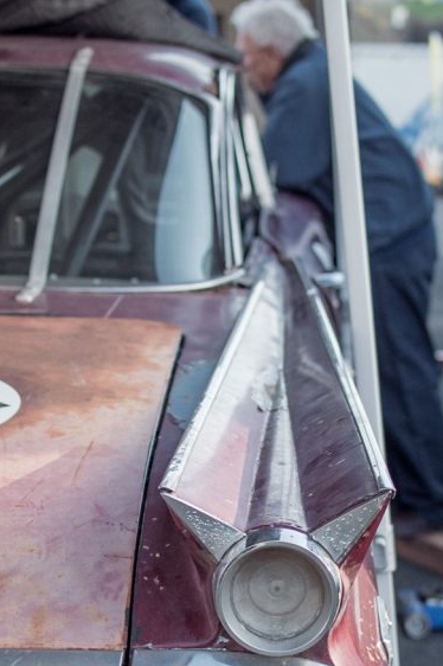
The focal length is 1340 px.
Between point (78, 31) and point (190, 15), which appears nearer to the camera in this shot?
point (78, 31)

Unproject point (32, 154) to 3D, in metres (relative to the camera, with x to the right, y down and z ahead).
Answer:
(-0.49, -0.46, 3.60)

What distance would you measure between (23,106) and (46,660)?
2.22 m

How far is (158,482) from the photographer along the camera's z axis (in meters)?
2.12

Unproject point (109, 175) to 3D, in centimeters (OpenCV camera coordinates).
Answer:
(-29, -40, 351)

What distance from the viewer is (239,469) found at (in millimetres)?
2041

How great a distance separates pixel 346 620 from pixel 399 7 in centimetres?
6271

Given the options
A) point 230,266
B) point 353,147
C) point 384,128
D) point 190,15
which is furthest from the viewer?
point 190,15

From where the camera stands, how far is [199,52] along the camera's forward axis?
430 centimetres

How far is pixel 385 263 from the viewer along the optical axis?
16.8 ft

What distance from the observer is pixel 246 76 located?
5553 millimetres

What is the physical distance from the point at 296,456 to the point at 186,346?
0.71 m

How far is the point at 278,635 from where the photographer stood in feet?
5.82

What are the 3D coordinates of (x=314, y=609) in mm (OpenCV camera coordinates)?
(124, 371, 1773)

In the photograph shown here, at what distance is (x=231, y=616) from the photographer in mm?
1764

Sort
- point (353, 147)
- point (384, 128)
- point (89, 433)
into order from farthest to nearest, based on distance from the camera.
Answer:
point (384, 128) > point (353, 147) > point (89, 433)

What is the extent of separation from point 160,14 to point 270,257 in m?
0.86

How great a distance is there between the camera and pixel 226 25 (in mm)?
9757

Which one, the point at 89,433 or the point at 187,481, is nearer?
the point at 187,481

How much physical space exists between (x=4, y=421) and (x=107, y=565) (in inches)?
18.3

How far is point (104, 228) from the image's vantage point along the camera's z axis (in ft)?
11.2

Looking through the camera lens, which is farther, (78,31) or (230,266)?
(78,31)

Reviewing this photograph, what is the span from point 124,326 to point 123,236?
561 mm
